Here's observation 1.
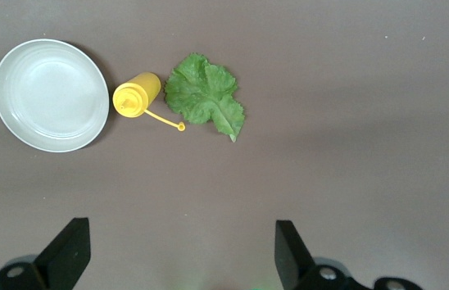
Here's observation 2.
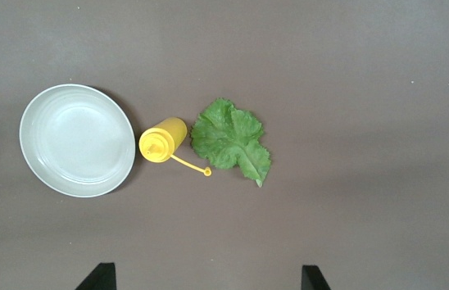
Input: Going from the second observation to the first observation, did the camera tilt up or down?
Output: down
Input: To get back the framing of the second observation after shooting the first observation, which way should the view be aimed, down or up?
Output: up
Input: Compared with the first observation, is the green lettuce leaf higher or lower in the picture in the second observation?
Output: lower
